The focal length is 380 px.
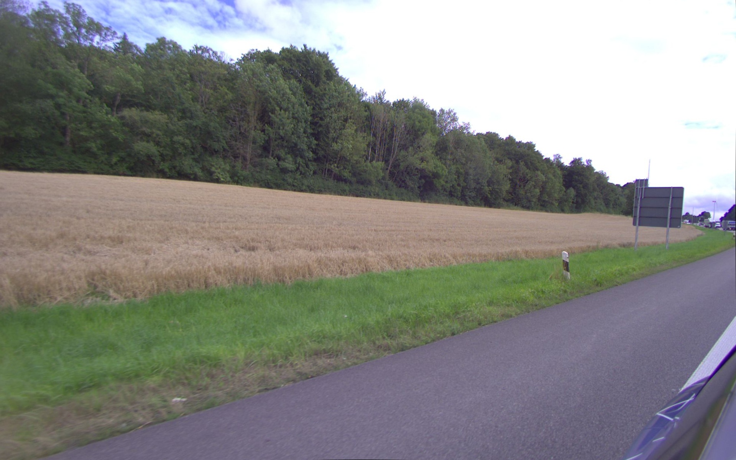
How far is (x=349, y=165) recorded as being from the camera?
3034 inches

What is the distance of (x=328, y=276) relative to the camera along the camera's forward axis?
10487 mm

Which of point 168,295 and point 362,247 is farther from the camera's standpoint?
point 362,247

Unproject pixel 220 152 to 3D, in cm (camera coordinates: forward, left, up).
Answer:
(6769, 2537, 1250)

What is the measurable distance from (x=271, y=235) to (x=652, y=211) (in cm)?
3013

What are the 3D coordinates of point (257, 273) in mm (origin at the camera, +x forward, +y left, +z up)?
(9021, 2513, -1094)

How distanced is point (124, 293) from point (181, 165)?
4989 cm

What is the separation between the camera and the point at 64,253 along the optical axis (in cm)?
897

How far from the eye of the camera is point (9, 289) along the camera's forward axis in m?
6.26

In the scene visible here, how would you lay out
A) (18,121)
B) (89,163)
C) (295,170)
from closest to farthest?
(18,121) → (89,163) → (295,170)

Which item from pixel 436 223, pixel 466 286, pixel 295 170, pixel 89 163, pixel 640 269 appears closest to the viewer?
pixel 466 286

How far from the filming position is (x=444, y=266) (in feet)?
46.0

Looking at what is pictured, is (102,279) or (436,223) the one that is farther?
(436,223)

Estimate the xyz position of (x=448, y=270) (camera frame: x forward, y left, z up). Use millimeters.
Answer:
(13224, -2964, -1511)

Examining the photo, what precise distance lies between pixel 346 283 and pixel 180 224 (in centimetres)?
846

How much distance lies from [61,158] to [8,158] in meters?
4.70

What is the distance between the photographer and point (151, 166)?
52463 mm

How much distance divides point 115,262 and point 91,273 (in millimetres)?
735

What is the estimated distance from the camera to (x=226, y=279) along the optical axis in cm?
867

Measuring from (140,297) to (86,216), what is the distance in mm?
8332

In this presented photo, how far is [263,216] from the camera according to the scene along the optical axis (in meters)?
20.7

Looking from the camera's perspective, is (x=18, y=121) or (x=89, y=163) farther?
(x=89, y=163)

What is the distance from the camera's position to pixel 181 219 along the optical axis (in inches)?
609
